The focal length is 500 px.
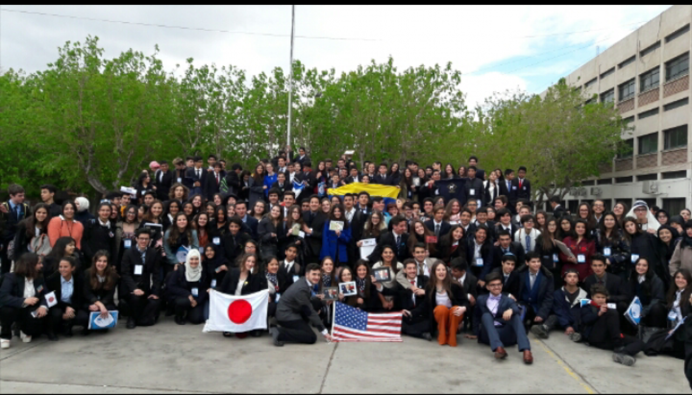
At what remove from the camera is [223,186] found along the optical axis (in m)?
12.7

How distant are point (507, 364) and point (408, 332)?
1.74m

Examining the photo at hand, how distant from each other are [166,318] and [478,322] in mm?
5196

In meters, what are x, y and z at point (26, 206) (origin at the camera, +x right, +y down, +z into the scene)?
(-5.63, 0.17, 8.85)

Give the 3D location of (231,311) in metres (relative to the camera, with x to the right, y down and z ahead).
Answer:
(-1.71, 1.70, 7.52)

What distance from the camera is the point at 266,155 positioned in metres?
28.2

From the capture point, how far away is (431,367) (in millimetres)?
6172

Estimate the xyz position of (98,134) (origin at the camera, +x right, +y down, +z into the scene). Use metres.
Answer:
(-12.46, -3.19, 25.33)

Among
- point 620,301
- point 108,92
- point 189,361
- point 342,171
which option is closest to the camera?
point 189,361

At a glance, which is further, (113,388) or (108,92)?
(108,92)

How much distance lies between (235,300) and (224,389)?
2374 mm

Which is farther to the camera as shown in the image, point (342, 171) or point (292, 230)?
point (342, 171)

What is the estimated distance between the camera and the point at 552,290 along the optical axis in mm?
8008

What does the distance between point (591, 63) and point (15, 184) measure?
1799 inches

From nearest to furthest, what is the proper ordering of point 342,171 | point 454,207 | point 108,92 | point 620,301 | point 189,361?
1. point 189,361
2. point 620,301
3. point 454,207
4. point 342,171
5. point 108,92

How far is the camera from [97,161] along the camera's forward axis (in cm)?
2730

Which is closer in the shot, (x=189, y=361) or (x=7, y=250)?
(x=189, y=361)

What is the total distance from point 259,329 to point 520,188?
8.23m

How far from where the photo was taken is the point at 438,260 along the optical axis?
7.89 meters

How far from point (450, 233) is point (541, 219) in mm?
1737

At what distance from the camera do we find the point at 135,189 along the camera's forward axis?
11.8m

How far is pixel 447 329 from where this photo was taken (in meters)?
7.38

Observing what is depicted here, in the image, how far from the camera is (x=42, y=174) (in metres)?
27.1
